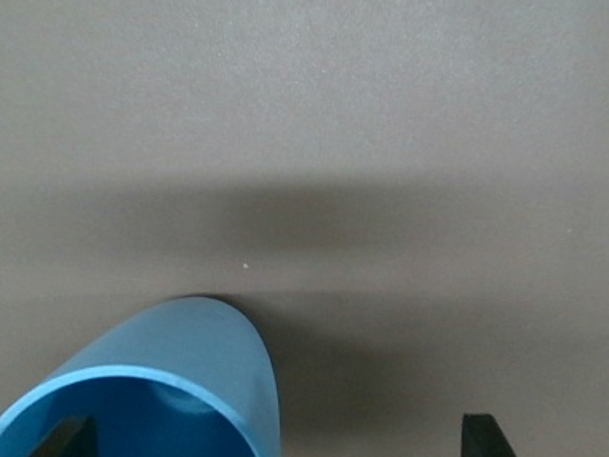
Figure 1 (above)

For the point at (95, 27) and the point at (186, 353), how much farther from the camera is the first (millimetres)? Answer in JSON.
{"result_mm": 62}

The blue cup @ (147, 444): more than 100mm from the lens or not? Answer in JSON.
{"result": true}

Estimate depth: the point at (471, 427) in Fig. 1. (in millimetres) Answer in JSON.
{"result_mm": 141}

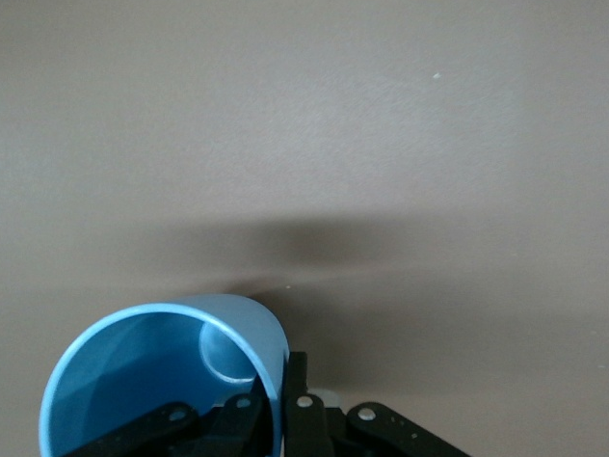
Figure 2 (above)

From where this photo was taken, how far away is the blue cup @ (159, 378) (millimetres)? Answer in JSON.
{"result_mm": 179}

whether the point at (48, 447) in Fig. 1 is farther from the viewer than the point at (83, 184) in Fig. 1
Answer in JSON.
{"result": false}

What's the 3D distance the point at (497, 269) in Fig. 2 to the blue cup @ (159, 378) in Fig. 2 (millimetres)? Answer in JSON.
{"result_mm": 195}

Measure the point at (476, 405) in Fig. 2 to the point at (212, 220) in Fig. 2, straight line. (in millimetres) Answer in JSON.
{"result_mm": 200}

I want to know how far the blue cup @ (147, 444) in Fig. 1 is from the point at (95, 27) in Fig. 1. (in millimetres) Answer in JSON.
{"result_mm": 165}

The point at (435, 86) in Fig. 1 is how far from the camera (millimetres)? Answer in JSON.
{"result_mm": 245}

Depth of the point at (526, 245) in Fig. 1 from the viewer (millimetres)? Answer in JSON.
{"result_mm": 257}

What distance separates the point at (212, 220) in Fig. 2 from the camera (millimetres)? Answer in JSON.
{"result_mm": 223}

